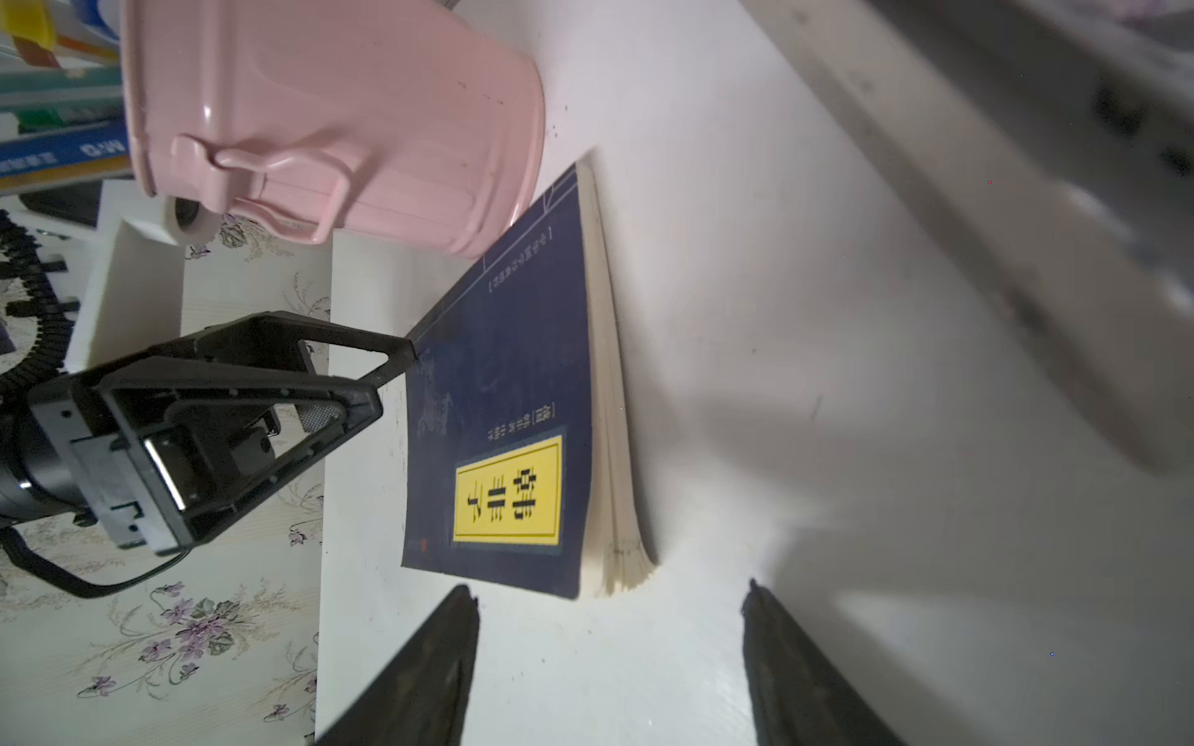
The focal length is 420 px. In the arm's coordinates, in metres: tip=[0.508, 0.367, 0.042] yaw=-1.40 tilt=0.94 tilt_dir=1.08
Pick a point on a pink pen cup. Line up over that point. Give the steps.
Pink pen cup: pixel (336, 123)
Where the gripper would land: (671, 576)
Error right in the picture ≈ -0.085 m
Error up in the picture ≈ 0.127 m
Picture right, in the arm's axes = (cos(yaw), sin(yaw)) = (cos(-1.40), sin(-1.40)) = (0.170, -0.985)
Picture up, in the arm's axes = (-sin(yaw), cos(yaw)) = (0.985, 0.170)
Move = error right × picture right + error up × picture up = -0.085 × (0.170, -0.985) + 0.127 × (0.985, 0.170) = (0.111, 0.105) m
Goal = tip + move = (0.508, 0.367) + (0.111, 0.105) = (0.619, 0.472) m
Length of the move = √(0.111² + 0.105²) = 0.153 m
Already lined up (within 0.02 m)? 0.153 ≥ 0.02, so no
